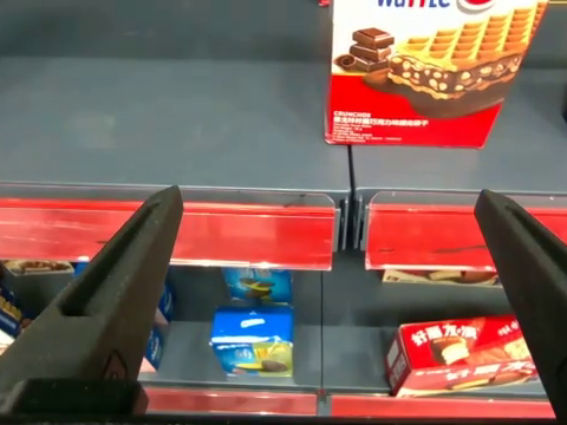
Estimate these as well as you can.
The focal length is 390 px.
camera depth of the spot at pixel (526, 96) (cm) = 26.7
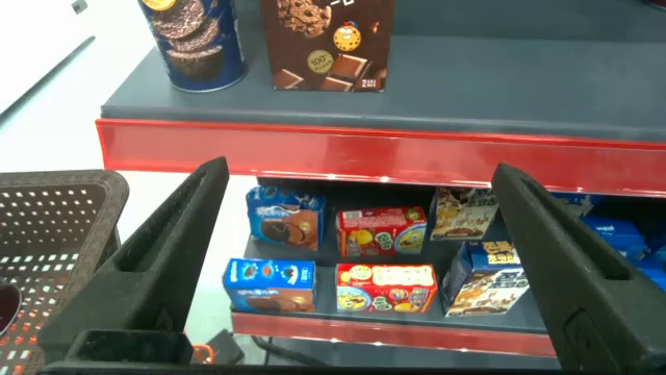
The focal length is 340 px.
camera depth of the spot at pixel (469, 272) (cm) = 45.1
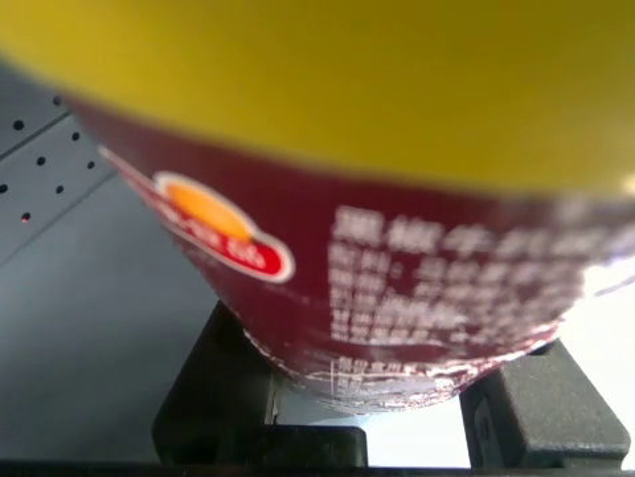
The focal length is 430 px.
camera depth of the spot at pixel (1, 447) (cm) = 20.0
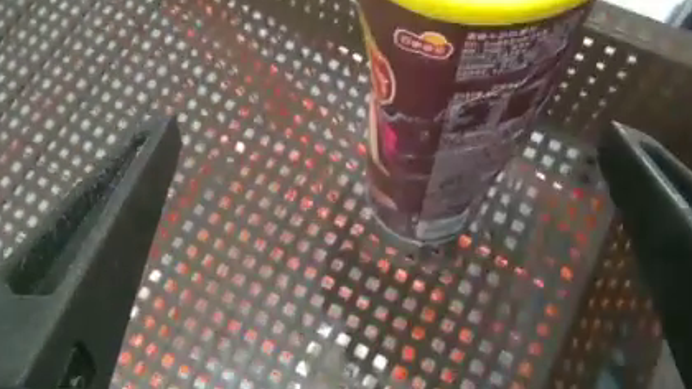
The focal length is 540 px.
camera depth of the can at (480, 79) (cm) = 13.3
